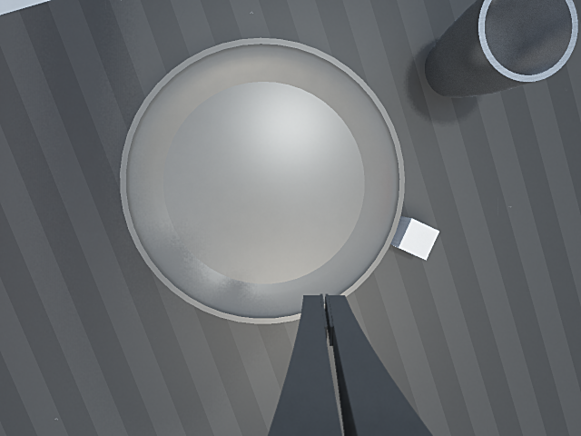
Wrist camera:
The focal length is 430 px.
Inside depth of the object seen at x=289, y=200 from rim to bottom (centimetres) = 1.5
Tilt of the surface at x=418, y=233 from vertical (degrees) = 90
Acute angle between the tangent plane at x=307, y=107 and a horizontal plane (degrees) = 0
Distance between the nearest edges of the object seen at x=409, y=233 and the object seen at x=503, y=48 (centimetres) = 10.8
